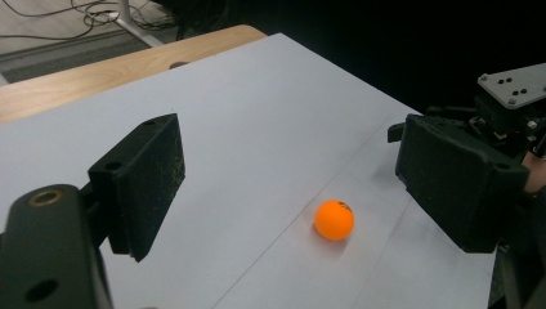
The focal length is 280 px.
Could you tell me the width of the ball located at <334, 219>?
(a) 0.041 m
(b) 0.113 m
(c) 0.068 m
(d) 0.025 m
a
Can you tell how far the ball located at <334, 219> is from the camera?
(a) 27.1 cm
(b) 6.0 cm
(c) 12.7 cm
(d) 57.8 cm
a
